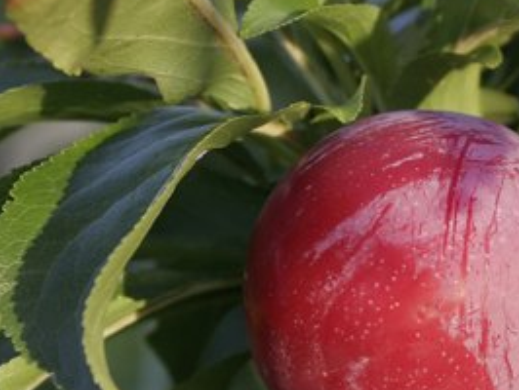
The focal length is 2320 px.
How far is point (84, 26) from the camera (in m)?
0.325
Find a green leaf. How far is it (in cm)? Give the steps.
Location: (92, 240)
Edges: (34, 357), (166, 108)
Size in pixels = √((166 - 34)² + (357 - 108)²) = 282 px
Physical size ≈ 3.8 cm
Distance from the camera = focal length × physical size / size in pixels = 2320 × 3.8 / 282 = 31.3 cm
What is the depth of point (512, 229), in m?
0.318
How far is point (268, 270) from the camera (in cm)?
32.6
